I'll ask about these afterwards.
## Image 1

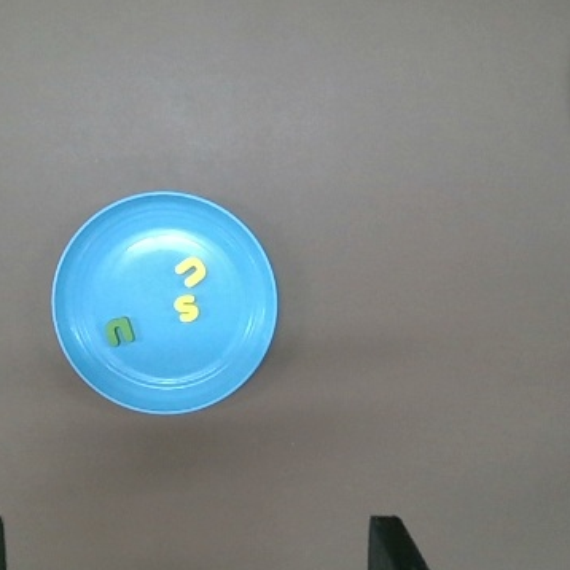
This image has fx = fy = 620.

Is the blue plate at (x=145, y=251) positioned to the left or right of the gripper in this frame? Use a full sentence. Relative to the gripper, the blue plate at (x=145, y=251) is on the left.
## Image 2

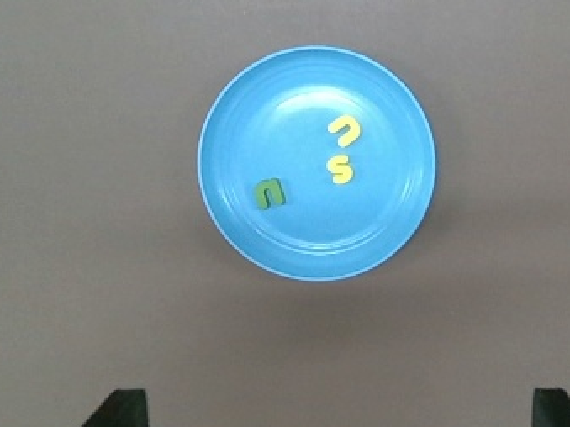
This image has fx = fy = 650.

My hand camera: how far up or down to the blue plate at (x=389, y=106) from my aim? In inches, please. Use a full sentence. To bring the jaws onto the blue plate at (x=389, y=106) vertically in the wrist view, the gripper should travel 2.8 inches up.
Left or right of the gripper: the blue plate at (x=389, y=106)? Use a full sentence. From the hand's current position, the blue plate at (x=389, y=106) is to the right.
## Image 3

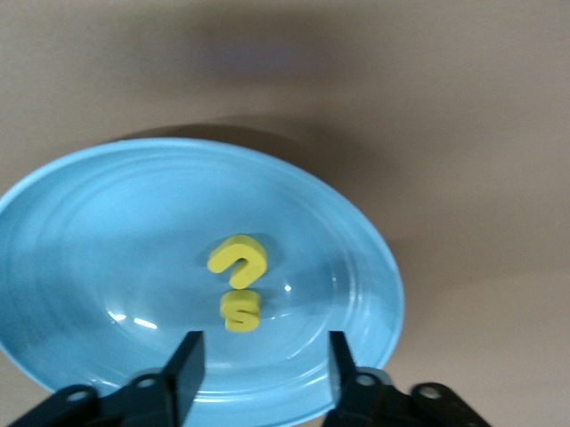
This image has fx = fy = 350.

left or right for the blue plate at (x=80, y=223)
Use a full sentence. Relative to the end effector, the blue plate at (x=80, y=223) falls on the left.
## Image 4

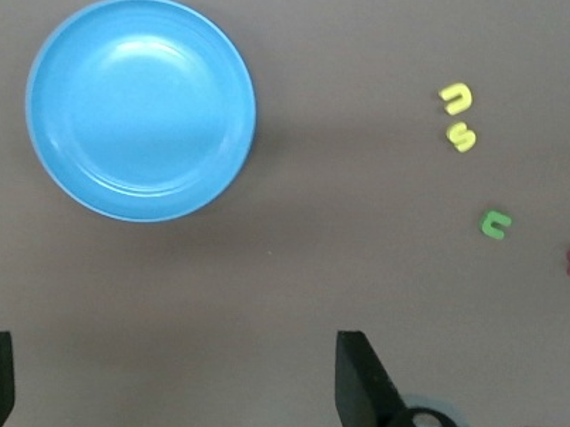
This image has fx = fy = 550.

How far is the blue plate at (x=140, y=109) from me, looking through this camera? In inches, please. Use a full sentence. Judging by eye, the blue plate at (x=140, y=109) is 19.4 inches from the camera.
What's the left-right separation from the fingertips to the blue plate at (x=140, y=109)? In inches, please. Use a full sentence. Seen from the wrist camera, the blue plate at (x=140, y=109) is offset from the fingertips by 2.1 inches left.
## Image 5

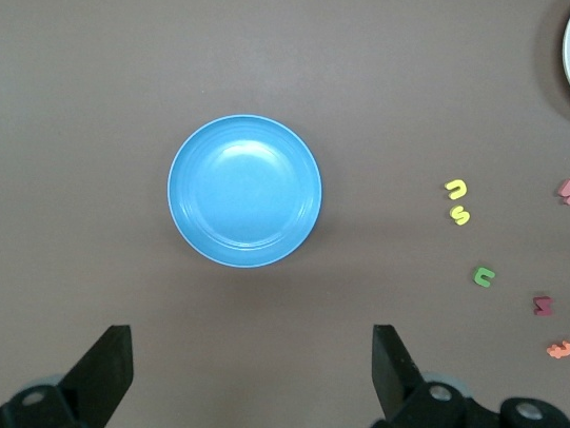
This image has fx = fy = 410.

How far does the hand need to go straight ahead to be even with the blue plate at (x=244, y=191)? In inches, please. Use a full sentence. Only counting the approach direction, the blue plate at (x=244, y=191) is forward of the fingertip plane by 15.0 inches.
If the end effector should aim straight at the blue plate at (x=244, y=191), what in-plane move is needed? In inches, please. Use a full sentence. Pointing the fingers straight at the blue plate at (x=244, y=191) calls for a shift of 1.4 inches left and 0.5 inches up.
